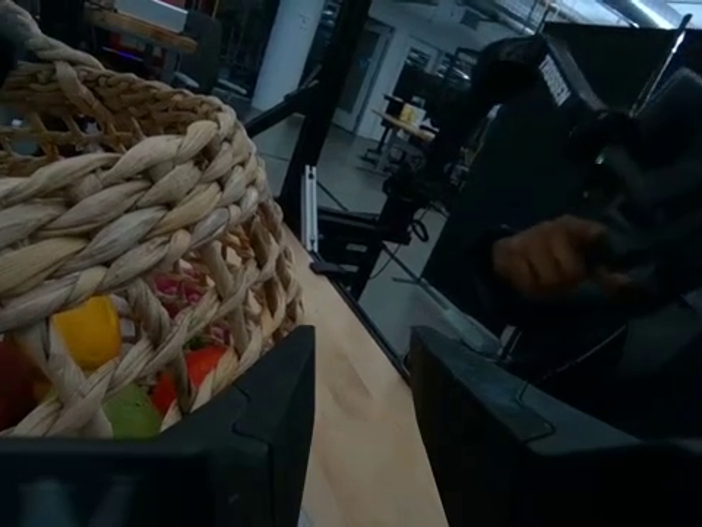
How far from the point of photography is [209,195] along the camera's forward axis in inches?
4.51

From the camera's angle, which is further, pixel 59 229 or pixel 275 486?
pixel 59 229

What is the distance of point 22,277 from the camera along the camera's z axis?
8.5 cm

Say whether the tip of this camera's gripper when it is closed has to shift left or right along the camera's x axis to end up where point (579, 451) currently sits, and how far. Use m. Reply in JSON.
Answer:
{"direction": "right", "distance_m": 0.022}

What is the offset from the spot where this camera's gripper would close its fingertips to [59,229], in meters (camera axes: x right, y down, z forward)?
(-0.058, -0.027, -0.026)

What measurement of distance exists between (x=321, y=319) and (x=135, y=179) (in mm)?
481

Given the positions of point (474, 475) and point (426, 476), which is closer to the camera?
point (474, 475)

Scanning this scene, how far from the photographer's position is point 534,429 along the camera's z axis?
62mm

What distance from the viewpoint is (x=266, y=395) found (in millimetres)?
69

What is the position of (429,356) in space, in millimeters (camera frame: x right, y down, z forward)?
(15, 18, 92)

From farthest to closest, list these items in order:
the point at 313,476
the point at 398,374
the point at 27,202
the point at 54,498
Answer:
the point at 398,374 → the point at 313,476 → the point at 27,202 → the point at 54,498

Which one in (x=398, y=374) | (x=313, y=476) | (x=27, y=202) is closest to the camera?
(x=27, y=202)

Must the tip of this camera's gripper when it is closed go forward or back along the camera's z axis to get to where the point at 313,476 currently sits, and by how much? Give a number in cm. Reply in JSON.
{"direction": "forward", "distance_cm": 23.5}

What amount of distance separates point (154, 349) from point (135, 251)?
0.02m

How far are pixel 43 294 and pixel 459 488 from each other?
82 millimetres

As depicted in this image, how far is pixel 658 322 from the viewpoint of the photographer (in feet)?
1.74

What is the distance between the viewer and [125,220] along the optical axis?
3.65 inches

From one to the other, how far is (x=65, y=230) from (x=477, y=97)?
2.076ft

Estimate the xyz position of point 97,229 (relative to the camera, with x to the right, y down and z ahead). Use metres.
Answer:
(-0.050, -0.007, 0.090)

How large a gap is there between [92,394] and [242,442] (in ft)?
0.16

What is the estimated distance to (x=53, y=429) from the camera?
0.273 feet

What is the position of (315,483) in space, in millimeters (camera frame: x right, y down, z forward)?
(-26, 159, 339)

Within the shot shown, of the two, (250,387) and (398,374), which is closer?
(250,387)

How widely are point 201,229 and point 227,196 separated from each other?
13mm

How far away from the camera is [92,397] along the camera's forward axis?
0.09 metres

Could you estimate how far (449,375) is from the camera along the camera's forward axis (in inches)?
3.24

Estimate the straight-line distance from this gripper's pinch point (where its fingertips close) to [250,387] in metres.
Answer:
0.04
